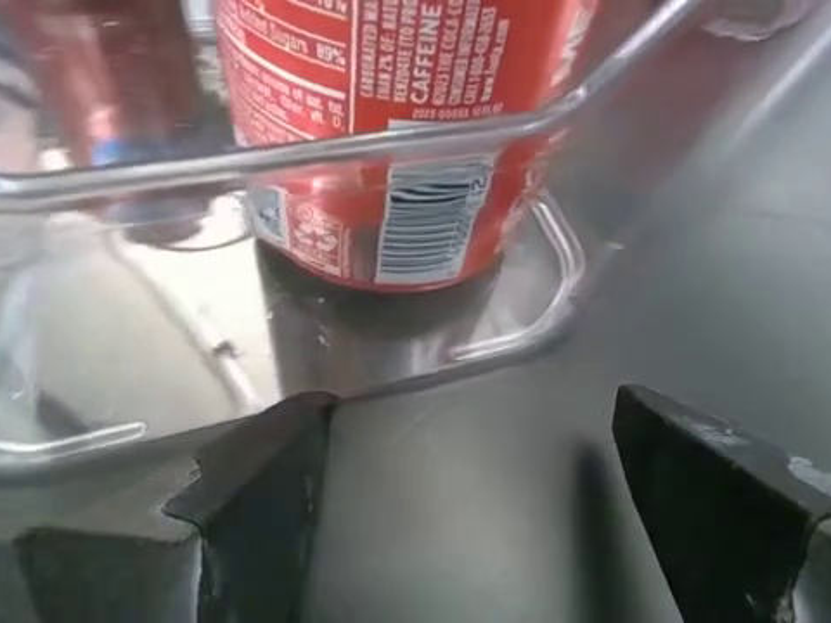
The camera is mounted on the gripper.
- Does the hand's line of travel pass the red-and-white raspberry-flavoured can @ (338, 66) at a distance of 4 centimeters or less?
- No
